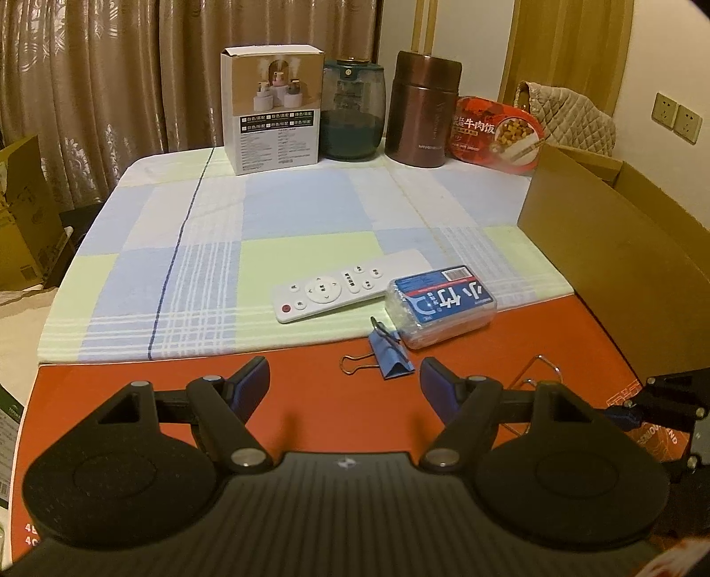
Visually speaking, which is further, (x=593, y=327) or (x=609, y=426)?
(x=593, y=327)

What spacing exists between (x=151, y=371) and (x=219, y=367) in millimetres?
57

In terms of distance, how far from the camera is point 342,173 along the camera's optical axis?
0.479 metres

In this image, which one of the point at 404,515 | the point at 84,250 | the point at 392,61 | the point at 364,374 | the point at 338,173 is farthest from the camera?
the point at 392,61

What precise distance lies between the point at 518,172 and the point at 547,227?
10.27 inches

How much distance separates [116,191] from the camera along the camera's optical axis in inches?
16.08

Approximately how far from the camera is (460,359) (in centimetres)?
25.2

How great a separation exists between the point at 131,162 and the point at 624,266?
1.618 m

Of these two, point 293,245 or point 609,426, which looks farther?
point 293,245

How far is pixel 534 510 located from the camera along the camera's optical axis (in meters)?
0.040

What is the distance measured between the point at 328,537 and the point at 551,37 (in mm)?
896

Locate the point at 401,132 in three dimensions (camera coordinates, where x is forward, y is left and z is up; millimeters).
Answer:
(502, -90, 246)

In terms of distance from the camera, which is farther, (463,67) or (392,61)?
(392,61)

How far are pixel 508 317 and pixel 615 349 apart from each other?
13.8 centimetres

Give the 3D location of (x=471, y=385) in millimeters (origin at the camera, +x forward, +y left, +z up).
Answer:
(100, -41, -34)

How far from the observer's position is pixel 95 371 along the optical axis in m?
0.206

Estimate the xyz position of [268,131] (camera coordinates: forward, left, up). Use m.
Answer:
(0.428, 0.110, 0.214)

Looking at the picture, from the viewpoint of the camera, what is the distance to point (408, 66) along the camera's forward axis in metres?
0.433

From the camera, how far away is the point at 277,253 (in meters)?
0.330

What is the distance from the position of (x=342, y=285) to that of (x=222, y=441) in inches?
8.70

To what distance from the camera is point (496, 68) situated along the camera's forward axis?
1.900ft

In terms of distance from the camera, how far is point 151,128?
3.597 ft

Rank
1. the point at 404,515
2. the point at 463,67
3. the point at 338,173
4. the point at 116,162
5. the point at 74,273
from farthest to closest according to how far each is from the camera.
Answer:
the point at 116,162 → the point at 463,67 → the point at 338,173 → the point at 74,273 → the point at 404,515
